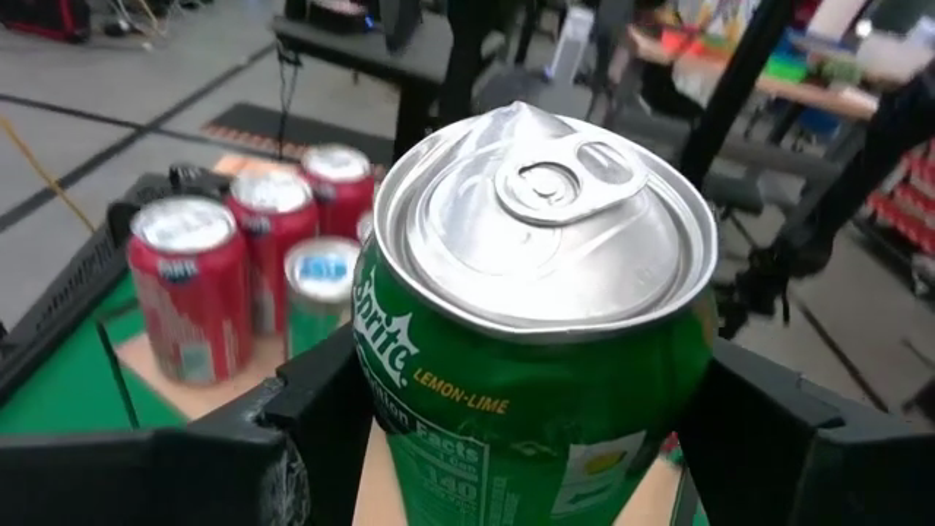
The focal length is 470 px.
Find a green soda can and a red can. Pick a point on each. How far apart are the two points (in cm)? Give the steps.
Green soda can: pixel (536, 319), depth ≈ 6.5 cm
Red can: pixel (186, 250), depth ≈ 27.2 cm
Difference across the image ≈ 17.5 cm
Depth difference = 27.2 - 6.5 = 20.7 cm
Distance = √(difference across the image² + depth difference²) = √(17.5² + 20.7²) = 27.1 cm
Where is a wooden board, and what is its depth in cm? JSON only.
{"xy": [196, 401], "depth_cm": 32.6}
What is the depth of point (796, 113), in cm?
262.8
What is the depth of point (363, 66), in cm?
108.4
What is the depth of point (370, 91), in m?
3.543
